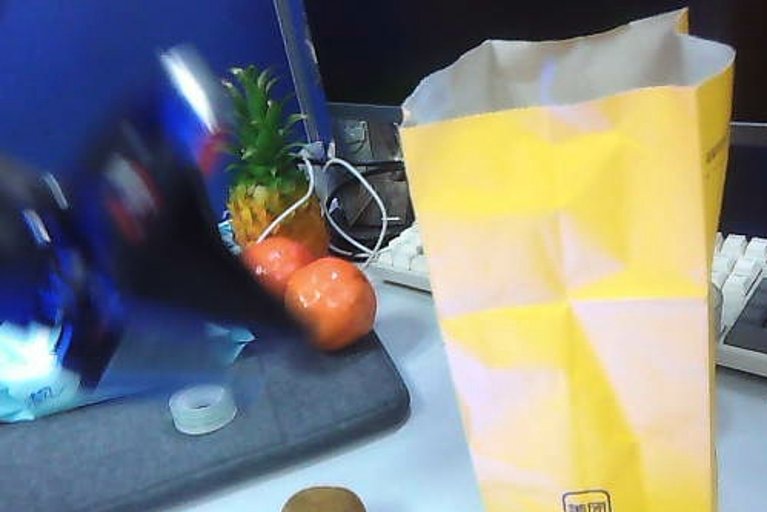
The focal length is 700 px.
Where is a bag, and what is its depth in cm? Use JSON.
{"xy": [566, 159], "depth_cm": 22.7}
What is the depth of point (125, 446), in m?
0.53
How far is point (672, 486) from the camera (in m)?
0.28
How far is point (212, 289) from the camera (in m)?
0.27
